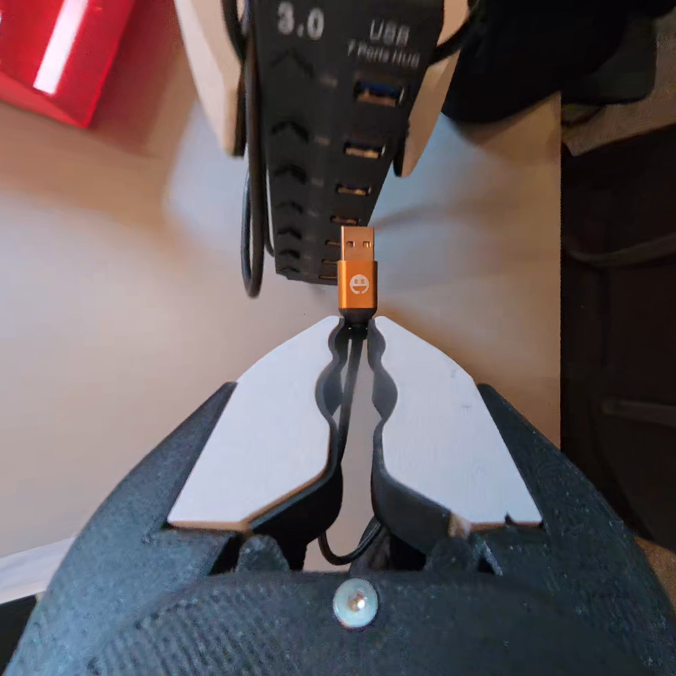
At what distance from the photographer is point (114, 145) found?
0.286 meters

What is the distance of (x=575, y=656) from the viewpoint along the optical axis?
0.042 meters

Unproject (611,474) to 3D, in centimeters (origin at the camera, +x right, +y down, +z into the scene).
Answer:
(21.0, 10.5, 26.9)

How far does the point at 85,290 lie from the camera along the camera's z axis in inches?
11.22

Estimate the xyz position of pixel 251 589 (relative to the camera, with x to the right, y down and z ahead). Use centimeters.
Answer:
(-1.2, 3.5, 5.1)

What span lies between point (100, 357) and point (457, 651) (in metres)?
0.306

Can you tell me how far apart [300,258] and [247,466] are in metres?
0.155

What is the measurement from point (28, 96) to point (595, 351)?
0.407 m

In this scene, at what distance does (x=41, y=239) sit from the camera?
286mm

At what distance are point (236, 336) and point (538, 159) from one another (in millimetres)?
267

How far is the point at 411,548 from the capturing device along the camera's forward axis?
0.259m

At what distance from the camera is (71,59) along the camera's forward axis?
0.235 metres

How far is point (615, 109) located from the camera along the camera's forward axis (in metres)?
0.995

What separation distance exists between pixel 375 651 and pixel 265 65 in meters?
0.131

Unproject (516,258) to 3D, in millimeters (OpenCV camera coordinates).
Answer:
(139, -61, 281)

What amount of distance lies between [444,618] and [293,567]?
25.3 centimetres

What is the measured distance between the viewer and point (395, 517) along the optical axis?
0.070 metres

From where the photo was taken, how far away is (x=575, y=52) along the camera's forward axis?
0.263 metres
